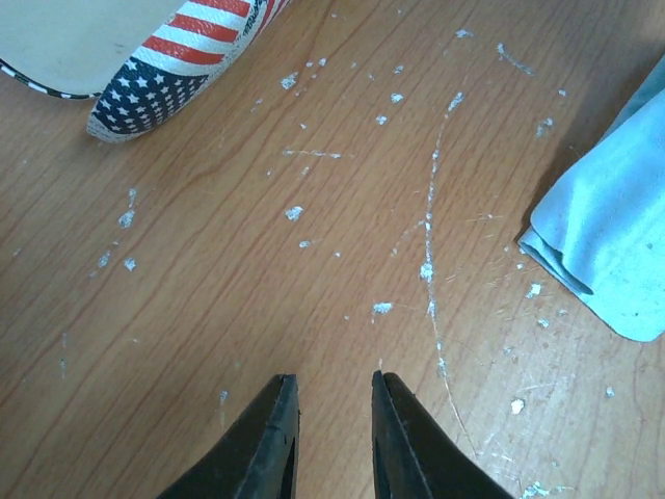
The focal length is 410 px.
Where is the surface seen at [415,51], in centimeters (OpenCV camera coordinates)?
(3.6, -8.4, 17.1)

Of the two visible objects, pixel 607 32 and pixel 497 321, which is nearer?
pixel 497 321

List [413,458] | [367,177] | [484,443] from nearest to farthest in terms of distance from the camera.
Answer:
[413,458] → [484,443] → [367,177]

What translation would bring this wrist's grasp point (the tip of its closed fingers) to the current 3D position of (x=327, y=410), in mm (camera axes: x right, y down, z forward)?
(-2, 17, 37)

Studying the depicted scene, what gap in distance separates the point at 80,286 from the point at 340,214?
9.3 centimetres

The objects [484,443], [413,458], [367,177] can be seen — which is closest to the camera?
[413,458]

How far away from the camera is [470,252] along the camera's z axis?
0.149 meters

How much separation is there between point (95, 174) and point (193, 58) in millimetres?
66

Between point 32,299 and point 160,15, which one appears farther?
point 160,15

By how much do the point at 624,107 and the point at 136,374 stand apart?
8.46 inches

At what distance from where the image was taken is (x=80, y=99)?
5.59 inches

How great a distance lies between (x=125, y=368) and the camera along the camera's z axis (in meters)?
0.131

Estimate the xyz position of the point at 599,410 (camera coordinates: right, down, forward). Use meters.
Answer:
(0.092, 0.054, 0.137)

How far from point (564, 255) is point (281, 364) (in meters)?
0.109

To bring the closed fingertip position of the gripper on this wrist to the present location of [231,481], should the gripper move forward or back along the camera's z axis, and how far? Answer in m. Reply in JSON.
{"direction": "back", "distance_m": 0.042}

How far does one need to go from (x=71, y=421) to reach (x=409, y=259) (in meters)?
0.123

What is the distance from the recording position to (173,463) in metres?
0.125

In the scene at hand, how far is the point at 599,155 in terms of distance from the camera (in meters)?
0.157

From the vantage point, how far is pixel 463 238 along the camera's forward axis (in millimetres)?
150

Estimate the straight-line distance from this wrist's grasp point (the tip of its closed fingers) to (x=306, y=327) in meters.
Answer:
0.045

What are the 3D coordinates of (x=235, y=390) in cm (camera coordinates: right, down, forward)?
(-3.0, 4.5, 13.2)

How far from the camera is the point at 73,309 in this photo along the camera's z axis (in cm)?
13.5

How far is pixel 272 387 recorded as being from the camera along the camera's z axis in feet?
0.276

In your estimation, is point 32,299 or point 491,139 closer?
point 32,299

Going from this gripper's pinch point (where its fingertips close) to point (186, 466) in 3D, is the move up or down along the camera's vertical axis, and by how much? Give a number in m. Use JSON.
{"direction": "down", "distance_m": 0.032}

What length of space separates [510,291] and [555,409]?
4.2 centimetres

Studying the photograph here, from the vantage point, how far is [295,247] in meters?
0.145
